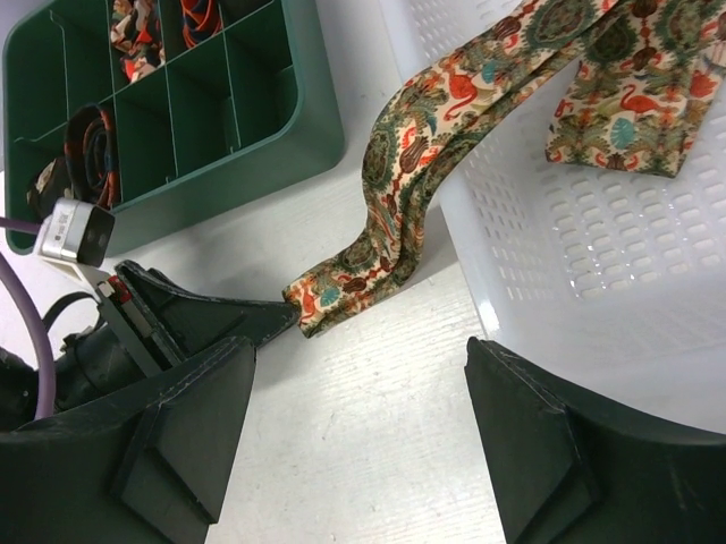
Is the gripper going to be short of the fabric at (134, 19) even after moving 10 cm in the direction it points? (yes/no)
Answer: yes
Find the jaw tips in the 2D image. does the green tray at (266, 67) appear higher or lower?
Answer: higher
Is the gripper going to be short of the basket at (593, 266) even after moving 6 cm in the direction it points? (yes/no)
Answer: yes
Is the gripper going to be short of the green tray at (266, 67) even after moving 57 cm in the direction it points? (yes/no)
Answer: no
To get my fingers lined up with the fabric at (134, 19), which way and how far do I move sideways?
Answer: 19.4 cm to the left
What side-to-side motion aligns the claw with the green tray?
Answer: 7.8 cm to the left
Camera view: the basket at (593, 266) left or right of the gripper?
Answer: right
